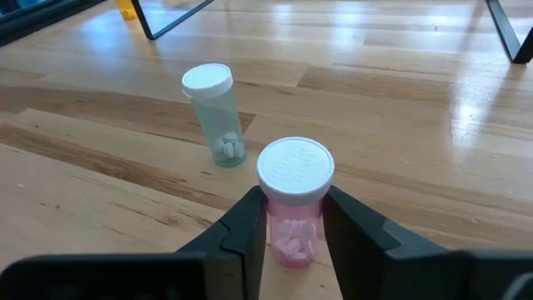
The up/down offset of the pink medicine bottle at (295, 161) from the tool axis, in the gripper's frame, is 19 mm up.
